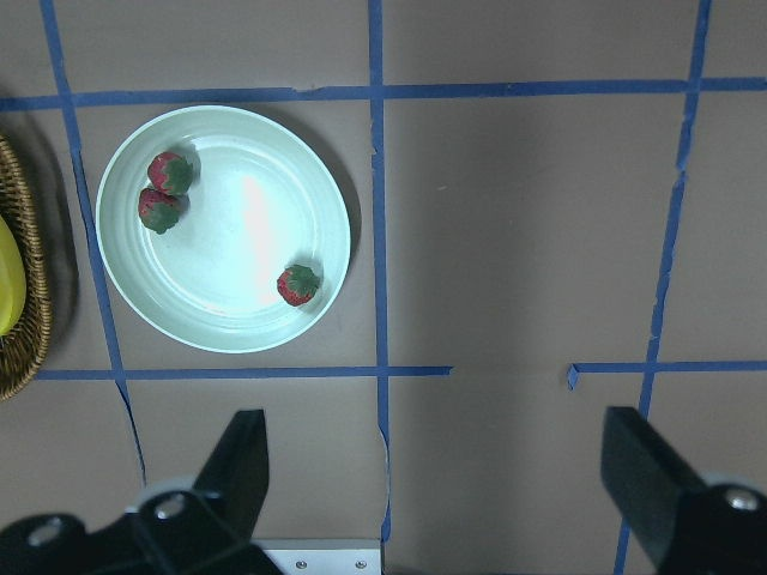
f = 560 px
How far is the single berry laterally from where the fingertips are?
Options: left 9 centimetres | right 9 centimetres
left 9 centimetres
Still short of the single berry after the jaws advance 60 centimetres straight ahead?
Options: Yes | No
No
